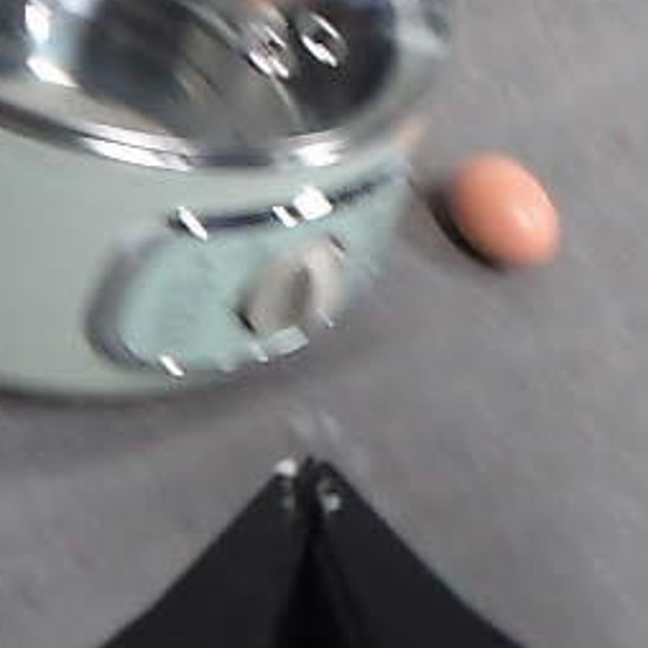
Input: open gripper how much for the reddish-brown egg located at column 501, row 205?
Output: 6.1cm
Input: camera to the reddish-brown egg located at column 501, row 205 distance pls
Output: 54.4cm
